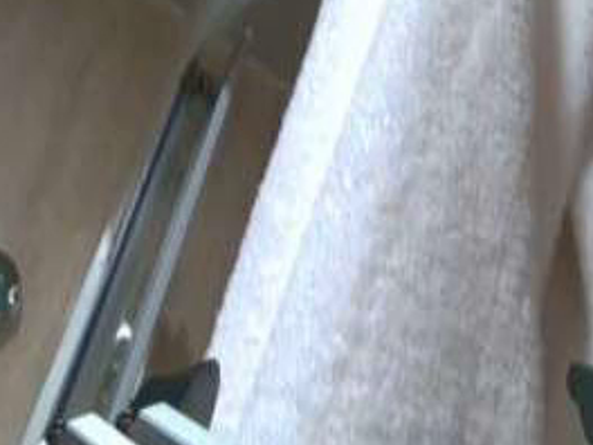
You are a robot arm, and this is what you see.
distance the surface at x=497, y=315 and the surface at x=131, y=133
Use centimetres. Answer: 96.0 cm
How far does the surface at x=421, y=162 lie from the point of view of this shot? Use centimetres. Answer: 28.1 cm
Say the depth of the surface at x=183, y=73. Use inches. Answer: 29.1 in
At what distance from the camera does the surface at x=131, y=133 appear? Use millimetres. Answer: 1158 mm
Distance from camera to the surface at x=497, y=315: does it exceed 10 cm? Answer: yes
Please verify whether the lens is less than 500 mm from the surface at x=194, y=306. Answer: no
